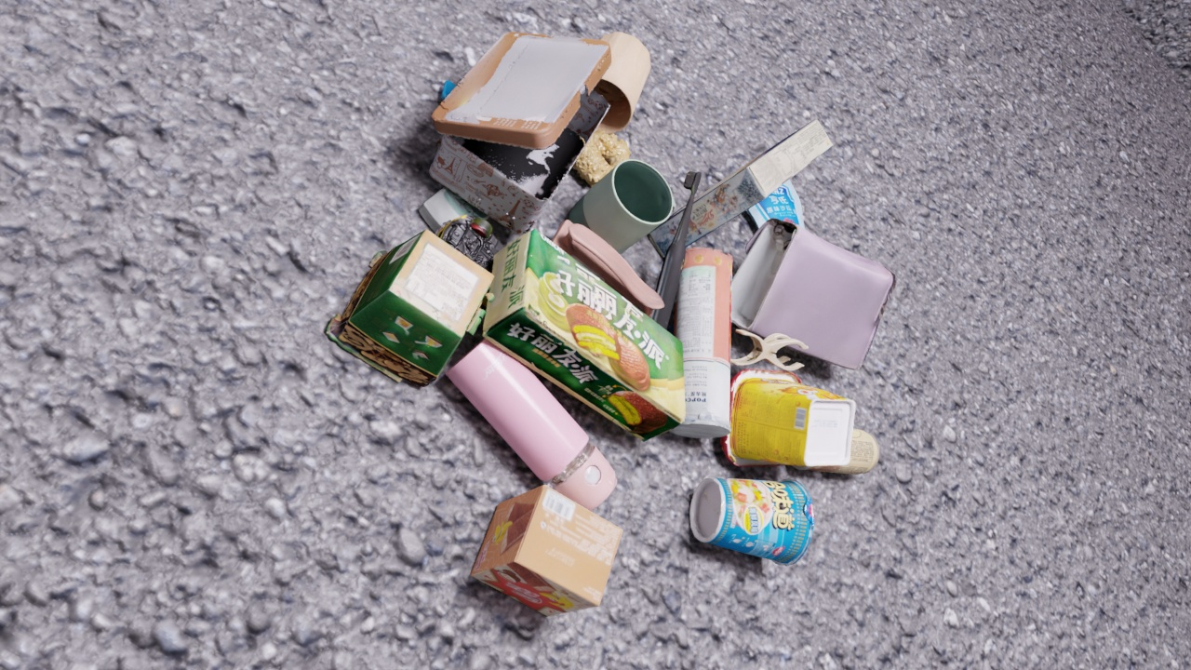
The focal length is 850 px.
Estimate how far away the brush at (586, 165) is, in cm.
101.7
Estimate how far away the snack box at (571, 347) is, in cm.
88.4
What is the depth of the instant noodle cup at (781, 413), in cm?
98.4
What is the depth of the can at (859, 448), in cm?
107.8
